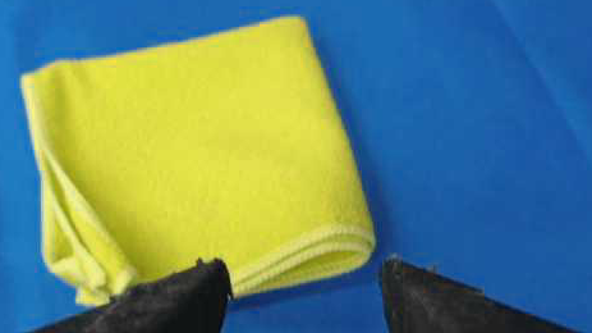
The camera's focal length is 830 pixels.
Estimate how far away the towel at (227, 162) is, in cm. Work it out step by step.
True span: about 13.8 cm
Endpoints: (41, 199), (350, 139)
Span in pixels = sqrt((350 - 41)^2 + (199 - 139)^2) = 315 px
Distance from the camera = focal length * true span / span in pixels = 830 * 13.8 / 315 = 36.4 cm
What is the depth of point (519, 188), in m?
0.365
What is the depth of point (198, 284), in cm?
13.4
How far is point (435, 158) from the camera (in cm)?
37.8
